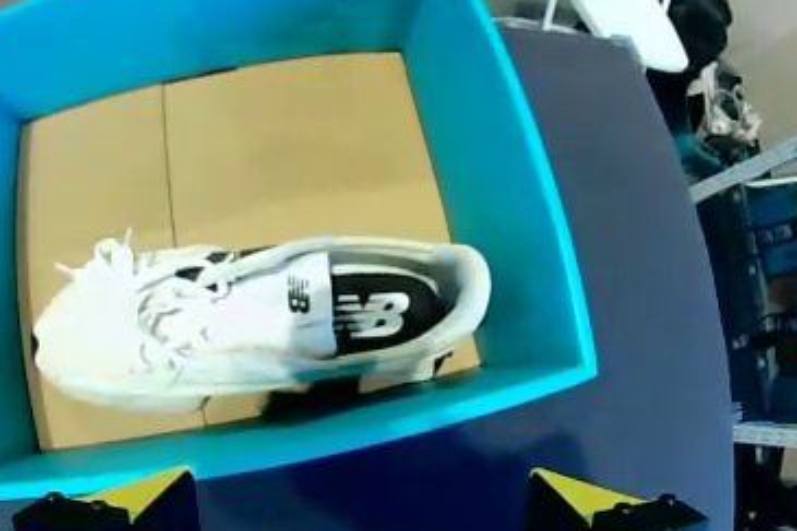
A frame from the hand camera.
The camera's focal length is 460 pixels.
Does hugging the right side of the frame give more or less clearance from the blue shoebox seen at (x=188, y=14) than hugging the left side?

More

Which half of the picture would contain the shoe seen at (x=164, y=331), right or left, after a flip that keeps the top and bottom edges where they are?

Right

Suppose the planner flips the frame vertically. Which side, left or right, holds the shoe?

Left

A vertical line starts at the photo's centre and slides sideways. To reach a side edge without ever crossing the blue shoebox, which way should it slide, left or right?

Right

